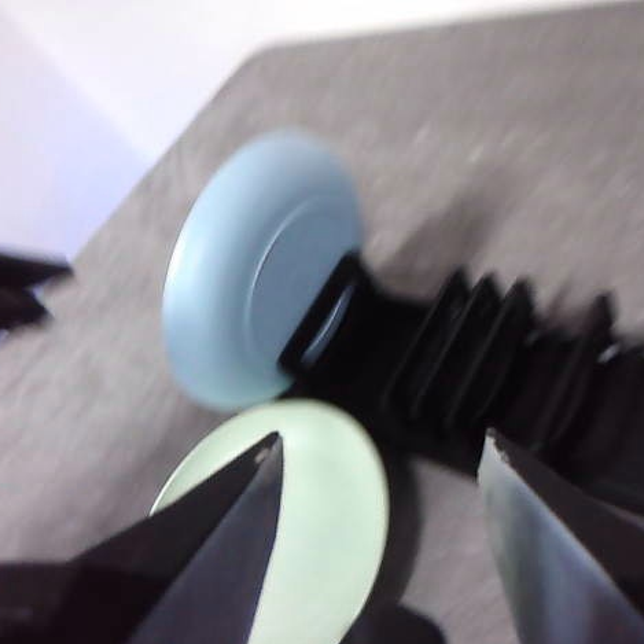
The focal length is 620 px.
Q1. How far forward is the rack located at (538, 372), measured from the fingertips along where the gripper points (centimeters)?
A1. Roughly 25.5 centimeters.

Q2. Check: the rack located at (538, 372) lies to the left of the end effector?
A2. Nope.

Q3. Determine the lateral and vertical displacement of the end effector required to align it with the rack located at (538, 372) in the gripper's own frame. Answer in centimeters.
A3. Right 10.3 centimeters; down 10.3 centimeters.

